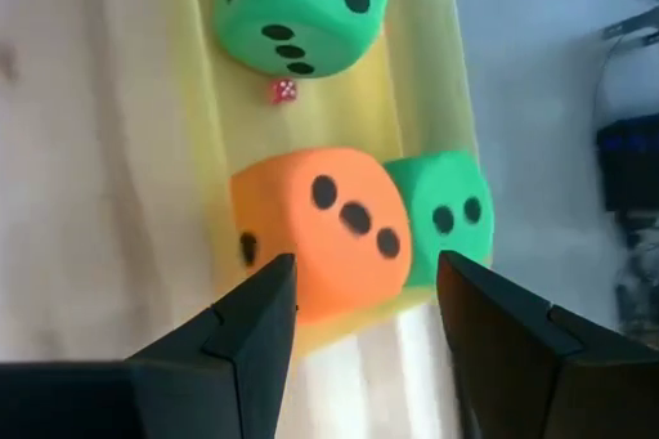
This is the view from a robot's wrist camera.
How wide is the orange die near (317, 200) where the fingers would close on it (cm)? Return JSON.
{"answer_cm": 8.7}
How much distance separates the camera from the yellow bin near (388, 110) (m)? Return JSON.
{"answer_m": 0.340}
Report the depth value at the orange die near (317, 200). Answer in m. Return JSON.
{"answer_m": 0.194}
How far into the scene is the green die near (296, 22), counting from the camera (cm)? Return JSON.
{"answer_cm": 21.3}
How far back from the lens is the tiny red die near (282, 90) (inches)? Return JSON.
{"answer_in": 10.9}
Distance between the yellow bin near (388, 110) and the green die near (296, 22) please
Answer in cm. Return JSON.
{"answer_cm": 14.2}
